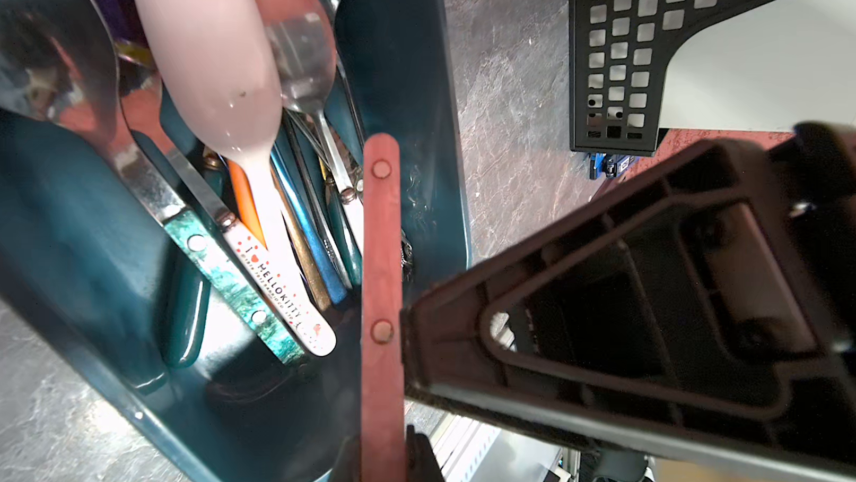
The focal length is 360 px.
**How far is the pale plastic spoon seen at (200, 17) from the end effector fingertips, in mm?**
about 132 millimetres

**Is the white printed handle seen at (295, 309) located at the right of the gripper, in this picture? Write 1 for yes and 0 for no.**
0

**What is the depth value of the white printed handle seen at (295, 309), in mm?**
about 176 millimetres

